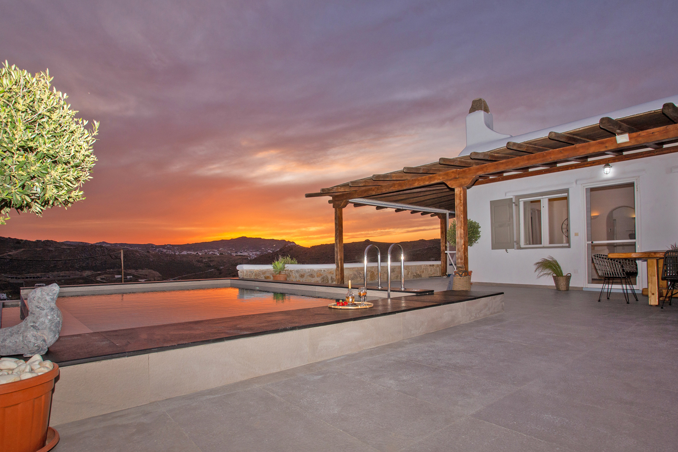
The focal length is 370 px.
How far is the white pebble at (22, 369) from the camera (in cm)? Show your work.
Endpoints: (12, 372), (31, 366)
Actual size ~ 8.4 cm
Apparent size = sqrt((31 - 12)**2 + (372 - 366)**2) = 20 px
Distance from the camera = focal length * actual size / apparent size = 370 * 8.4 / 20 = 155.4 cm
